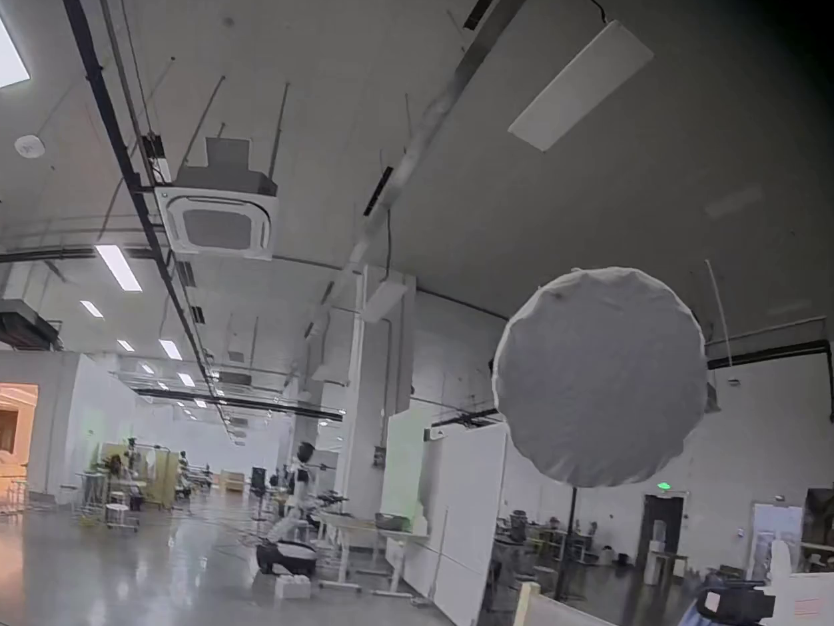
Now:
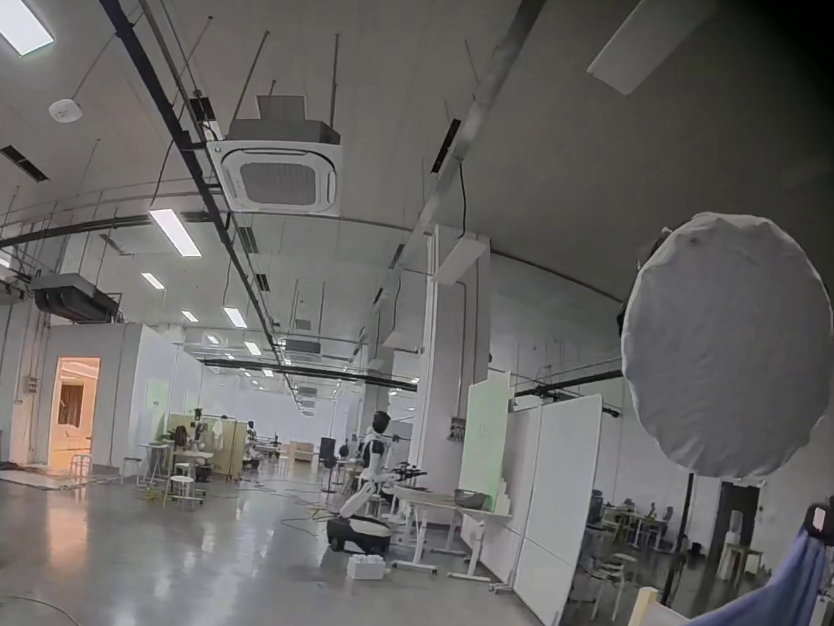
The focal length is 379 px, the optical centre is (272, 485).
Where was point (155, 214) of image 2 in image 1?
[100, 248]
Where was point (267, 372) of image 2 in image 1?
[200, 402]
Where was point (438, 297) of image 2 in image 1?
[364, 332]
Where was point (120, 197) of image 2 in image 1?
[68, 228]
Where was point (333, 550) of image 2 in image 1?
[262, 573]
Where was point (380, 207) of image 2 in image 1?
[313, 248]
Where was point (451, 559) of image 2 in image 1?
[375, 579]
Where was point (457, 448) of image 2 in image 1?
[379, 475]
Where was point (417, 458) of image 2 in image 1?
[342, 485]
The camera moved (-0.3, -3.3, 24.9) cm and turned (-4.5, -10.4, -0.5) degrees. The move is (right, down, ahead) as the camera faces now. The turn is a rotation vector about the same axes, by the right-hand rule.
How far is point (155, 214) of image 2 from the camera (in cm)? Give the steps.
In image 1: (100, 248)
Lens distortion: too large to triangulate
Depth ≈ 321.8 cm
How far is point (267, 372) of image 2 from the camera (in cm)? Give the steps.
In image 1: (200, 402)
Lens distortion: small
Corrected for the turn = (200, 402) rotated by (4.5, 10.4, 0.5) degrees = (270, 372)
Shift in x = 270 − 267 = 3 px, too small to triangulate
Depth ≈ 706.3 cm
